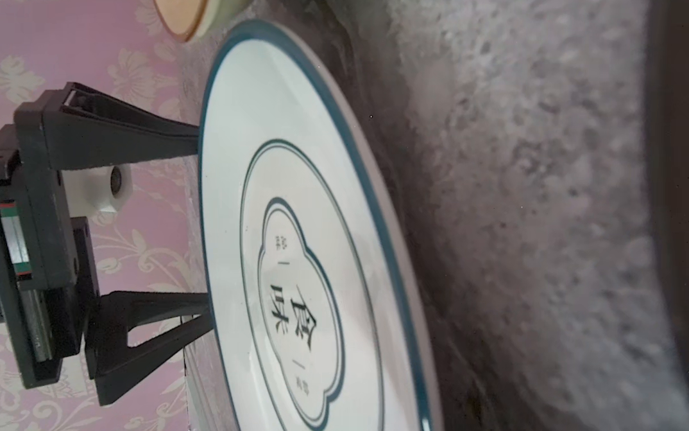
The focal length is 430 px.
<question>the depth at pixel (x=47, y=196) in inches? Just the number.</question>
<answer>6.4</answer>
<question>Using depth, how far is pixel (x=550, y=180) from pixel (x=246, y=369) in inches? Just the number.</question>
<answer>6.0</answer>
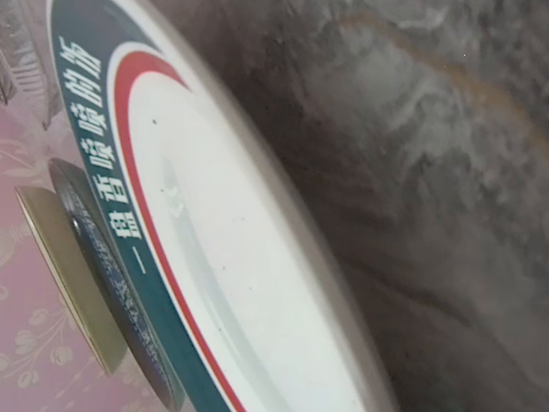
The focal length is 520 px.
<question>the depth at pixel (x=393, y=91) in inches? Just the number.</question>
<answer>2.9</answer>
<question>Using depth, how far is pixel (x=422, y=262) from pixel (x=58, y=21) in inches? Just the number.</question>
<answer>4.7</answer>
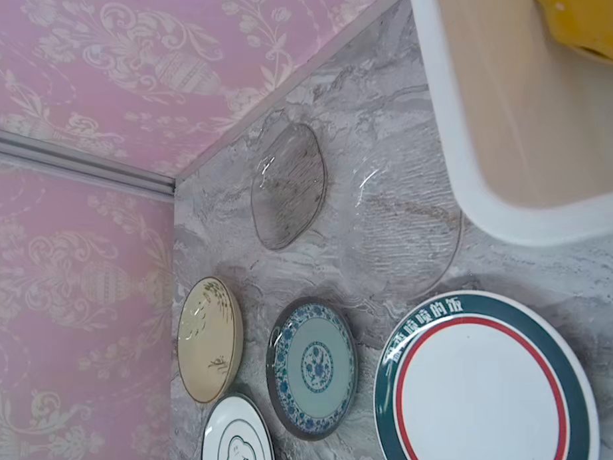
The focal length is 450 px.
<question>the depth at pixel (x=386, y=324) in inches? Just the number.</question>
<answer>17.7</answer>
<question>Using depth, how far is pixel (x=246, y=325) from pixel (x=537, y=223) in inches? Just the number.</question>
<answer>19.7</answer>
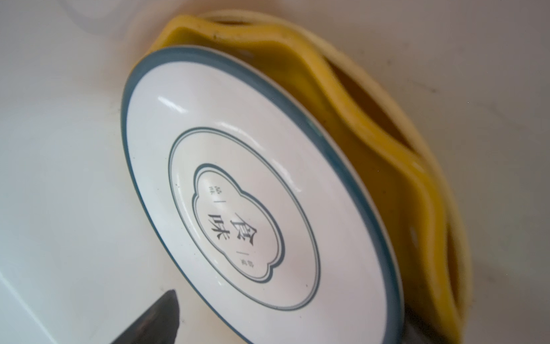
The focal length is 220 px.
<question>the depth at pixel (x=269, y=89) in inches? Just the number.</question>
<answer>2.8</answer>
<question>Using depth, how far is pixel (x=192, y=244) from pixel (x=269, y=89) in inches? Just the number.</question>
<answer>4.6</answer>
